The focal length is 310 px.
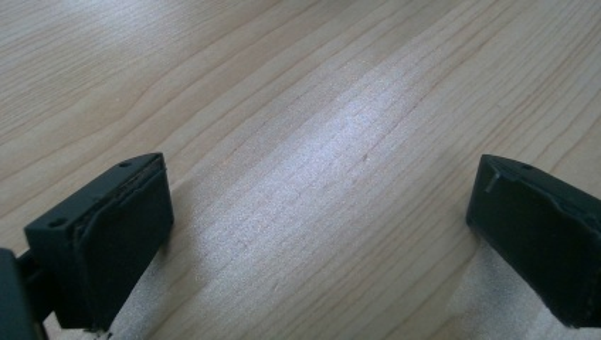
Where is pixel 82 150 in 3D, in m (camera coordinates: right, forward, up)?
(-0.075, 0.105, 0.007)

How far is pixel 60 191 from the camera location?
99 mm

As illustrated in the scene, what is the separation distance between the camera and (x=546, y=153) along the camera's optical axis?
0.356ft

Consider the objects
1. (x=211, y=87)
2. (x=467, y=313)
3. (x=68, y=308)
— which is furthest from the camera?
(x=211, y=87)

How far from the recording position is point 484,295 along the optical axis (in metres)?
0.090

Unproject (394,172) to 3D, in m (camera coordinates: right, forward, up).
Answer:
(0.032, 0.105, -0.001)

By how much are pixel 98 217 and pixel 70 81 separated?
0.285 feet

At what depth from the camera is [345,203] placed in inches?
3.94

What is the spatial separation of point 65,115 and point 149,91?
3.0cm

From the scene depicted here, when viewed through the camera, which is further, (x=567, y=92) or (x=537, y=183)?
(x=567, y=92)

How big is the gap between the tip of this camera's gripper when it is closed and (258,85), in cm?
4.3

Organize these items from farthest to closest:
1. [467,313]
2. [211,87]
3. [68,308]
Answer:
1. [211,87]
2. [467,313]
3. [68,308]

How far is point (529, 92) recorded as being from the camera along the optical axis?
11.9cm

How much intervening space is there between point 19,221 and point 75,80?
0.055 meters

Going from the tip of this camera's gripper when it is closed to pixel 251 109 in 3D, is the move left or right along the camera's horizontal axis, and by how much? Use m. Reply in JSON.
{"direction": "left", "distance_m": 0.028}

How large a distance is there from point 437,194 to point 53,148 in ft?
0.431

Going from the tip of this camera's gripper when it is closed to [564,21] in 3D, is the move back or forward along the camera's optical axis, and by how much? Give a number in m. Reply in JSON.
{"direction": "forward", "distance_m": 0.022}

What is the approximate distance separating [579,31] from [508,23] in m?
0.029

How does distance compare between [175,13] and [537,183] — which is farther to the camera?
[175,13]

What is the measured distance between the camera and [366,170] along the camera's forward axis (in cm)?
10.5

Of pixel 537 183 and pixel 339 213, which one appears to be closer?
pixel 537 183

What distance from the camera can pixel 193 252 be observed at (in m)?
0.093

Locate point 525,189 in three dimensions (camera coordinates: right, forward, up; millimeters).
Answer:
(50, 68, -4)

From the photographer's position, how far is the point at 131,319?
0.086 metres

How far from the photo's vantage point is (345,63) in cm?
12.2

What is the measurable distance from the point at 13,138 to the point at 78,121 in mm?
22

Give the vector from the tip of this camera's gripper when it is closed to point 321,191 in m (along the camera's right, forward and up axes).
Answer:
(-0.003, -0.010, -0.005)
